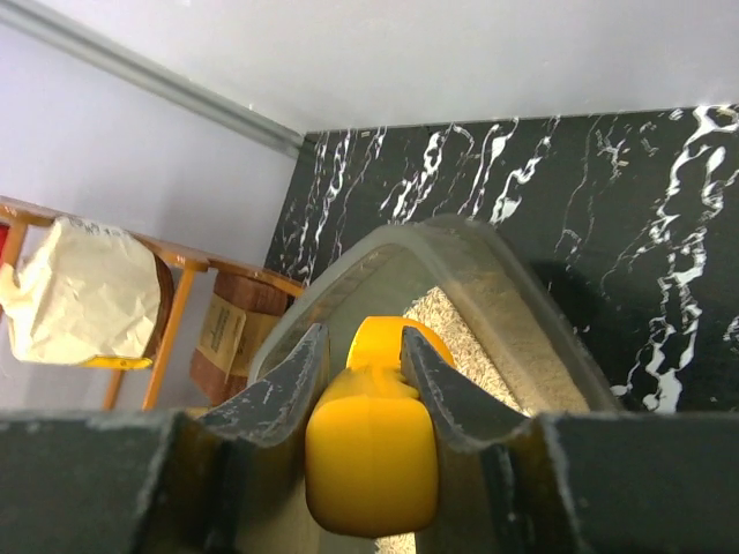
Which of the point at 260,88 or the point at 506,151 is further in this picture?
the point at 260,88

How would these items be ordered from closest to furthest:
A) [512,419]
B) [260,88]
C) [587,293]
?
[512,419], [587,293], [260,88]

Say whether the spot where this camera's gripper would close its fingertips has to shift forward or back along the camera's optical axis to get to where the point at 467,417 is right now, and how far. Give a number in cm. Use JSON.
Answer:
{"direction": "back", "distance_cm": 7.2}

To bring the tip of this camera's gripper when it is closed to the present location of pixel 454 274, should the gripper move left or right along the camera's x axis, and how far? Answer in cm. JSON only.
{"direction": "right", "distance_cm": 4.6}

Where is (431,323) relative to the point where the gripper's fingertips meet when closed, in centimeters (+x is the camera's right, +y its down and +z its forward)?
(5.0, 1.6, 23.3)

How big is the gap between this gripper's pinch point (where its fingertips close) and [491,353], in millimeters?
106

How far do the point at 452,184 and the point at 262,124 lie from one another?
33.7 cm

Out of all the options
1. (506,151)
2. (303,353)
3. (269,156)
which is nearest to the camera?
(303,353)

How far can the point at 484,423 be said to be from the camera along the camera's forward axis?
0.074m

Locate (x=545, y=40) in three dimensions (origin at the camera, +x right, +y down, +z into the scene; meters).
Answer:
(0.104, -0.146, 0.271)

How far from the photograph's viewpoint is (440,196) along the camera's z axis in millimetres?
432

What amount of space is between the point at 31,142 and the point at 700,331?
64.9cm

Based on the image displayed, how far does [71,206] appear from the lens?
1.766ft

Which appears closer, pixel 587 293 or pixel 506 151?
pixel 587 293

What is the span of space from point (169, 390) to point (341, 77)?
1.612ft

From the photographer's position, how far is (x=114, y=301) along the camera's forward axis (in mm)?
408

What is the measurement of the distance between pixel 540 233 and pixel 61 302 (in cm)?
39.7

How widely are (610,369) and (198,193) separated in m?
0.548

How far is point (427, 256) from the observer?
261 millimetres

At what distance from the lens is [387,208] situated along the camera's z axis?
0.487 metres

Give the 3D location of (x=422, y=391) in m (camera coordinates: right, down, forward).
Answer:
(0.010, 0.023, 0.094)

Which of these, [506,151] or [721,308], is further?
[506,151]

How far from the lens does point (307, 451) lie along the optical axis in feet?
0.248

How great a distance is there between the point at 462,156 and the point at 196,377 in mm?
410

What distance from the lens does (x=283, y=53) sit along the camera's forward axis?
0.402 metres

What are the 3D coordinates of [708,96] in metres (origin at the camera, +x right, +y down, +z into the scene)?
(0.205, -0.114, 0.274)

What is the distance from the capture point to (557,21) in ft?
0.822
